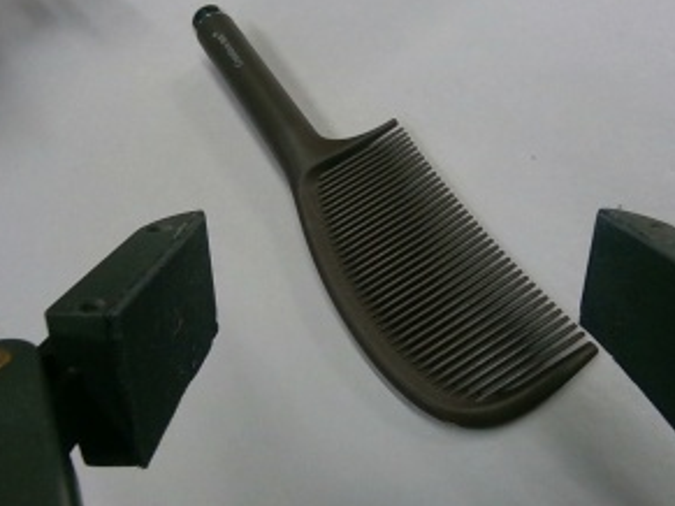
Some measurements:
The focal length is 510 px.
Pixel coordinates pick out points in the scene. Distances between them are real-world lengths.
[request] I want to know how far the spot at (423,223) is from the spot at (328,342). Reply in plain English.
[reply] roughly 49 mm
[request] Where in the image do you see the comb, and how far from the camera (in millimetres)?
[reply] (409,258), 161 mm
